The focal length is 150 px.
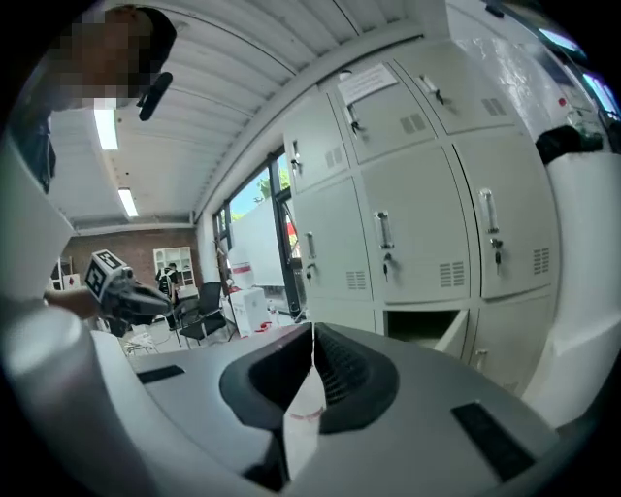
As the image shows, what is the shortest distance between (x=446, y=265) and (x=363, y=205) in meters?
0.323

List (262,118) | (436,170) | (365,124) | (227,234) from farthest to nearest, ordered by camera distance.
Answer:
(227,234)
(262,118)
(365,124)
(436,170)

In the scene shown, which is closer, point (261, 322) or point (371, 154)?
point (371, 154)

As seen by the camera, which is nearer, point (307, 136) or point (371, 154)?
point (371, 154)

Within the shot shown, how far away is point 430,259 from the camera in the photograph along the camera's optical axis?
1.183 feet

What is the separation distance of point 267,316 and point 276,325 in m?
0.157

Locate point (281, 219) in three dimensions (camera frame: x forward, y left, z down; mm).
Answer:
(1950, 434, -410)

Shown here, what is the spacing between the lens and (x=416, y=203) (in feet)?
1.217

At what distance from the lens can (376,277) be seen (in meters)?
0.465

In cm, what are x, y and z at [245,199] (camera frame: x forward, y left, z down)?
(265.4, 133.9, -99.7)

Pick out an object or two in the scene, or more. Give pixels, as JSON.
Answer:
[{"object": "door", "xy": [452, 335]}]

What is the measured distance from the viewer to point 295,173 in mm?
647

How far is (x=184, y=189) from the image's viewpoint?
8.731 feet

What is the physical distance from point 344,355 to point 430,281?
0.439 m

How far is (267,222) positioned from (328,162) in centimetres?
183.9

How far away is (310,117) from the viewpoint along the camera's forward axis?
56.0 centimetres

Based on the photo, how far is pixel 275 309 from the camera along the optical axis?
208.2 cm

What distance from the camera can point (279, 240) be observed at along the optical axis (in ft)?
6.317
